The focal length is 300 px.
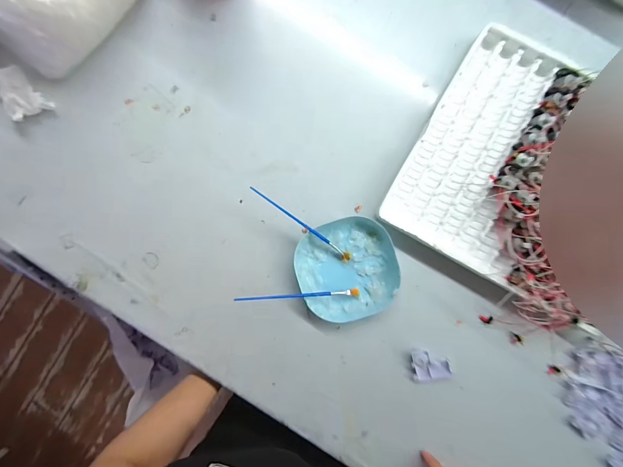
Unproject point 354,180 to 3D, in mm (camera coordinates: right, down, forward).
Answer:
(62, -75, 434)

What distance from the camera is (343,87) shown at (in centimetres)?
44.4

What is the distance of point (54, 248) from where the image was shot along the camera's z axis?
450 mm

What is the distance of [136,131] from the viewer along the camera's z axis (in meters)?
0.450

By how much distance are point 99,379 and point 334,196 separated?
4.452 feet

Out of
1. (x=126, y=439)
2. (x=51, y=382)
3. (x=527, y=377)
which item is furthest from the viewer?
(x=51, y=382)

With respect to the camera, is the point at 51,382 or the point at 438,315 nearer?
the point at 438,315

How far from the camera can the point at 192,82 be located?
1.435 ft

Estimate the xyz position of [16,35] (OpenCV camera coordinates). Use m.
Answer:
(-0.367, -0.246, 0.377)

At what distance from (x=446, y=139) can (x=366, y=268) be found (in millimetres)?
201

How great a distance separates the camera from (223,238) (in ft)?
1.439

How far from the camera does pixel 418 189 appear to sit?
40.0cm

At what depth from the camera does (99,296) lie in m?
0.446

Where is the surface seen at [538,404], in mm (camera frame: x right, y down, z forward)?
(311, 235, 415)

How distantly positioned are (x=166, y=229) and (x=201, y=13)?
31.5 cm

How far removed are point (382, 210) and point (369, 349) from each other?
8.04 inches

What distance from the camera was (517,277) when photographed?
37.7 cm

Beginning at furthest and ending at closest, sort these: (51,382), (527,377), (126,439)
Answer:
(51,382) > (527,377) > (126,439)

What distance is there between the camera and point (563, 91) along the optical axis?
36.4 centimetres

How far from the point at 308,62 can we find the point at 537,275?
1.367 feet

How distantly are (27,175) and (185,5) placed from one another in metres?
0.345

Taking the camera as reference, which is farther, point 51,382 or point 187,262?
point 51,382

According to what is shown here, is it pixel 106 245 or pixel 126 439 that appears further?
pixel 106 245
